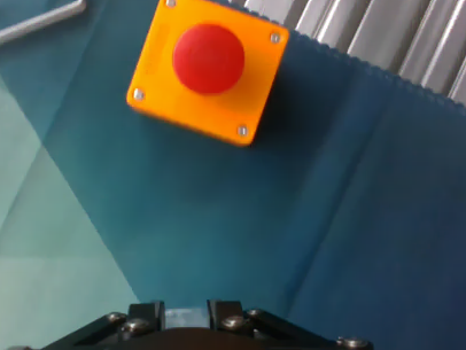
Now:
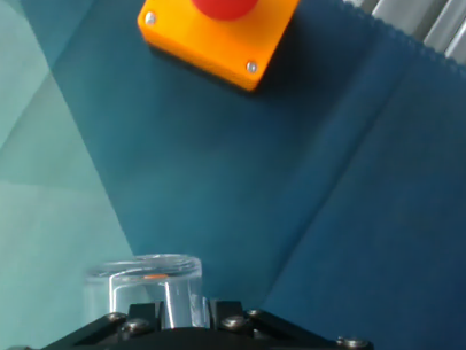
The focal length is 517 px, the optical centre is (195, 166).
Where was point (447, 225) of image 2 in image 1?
[440, 248]
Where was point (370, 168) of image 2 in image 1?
[362, 202]
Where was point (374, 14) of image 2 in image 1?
[349, 53]
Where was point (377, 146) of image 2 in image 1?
[366, 180]
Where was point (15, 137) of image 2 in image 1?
[15, 212]
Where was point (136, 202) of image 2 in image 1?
[141, 262]
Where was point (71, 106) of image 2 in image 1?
[67, 175]
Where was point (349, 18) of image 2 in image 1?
[326, 59]
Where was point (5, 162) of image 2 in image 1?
[8, 238]
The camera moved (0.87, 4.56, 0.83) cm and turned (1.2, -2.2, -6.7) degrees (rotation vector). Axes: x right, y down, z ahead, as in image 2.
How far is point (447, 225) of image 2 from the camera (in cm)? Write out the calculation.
Same point in image 1: (440, 248)
Lens distortion: small
With the camera's turn undone = (440, 248) rotated by (-1.2, 2.2, 6.7) degrees = (454, 291)
Parallax in y = 291 - 225 = 66 px
Pixels from centre = 291 - 166 = 125 px
Depth = (focal length × move down - pixels from centre × move ahead) / parallax = (517 × 4.56 - 125 × 0.83) / 66 = (2357.52 - 103.75) / 66 = 2253.77 / 66 = 34.1 cm
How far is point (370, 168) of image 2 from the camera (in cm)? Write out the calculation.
Same point in image 1: (362, 202)
Lens distortion: small
With the camera's turn undone = (362, 202) rotated by (-1.2, 2.2, 6.7) degrees = (378, 234)
Parallax in y = 234 - 168 = 66 px
Pixels from centre = 234 - 166 = 68 px
Depth = (focal length × move down - pixels from centre × move ahead) / parallax = (517 × 4.56 - 68 × 0.83) / 66 = (2357.52 - 56.44) / 66 = 2301.08 / 66 = 34.9 cm
